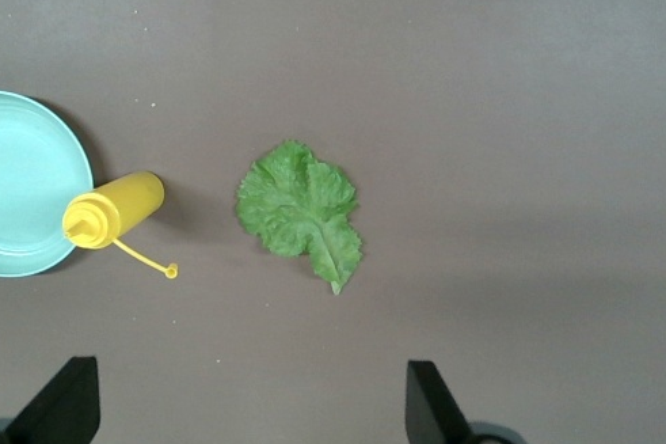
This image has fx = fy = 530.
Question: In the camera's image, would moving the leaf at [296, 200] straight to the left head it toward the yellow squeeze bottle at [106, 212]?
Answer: Yes

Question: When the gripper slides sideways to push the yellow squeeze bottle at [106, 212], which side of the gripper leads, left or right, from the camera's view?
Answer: Left

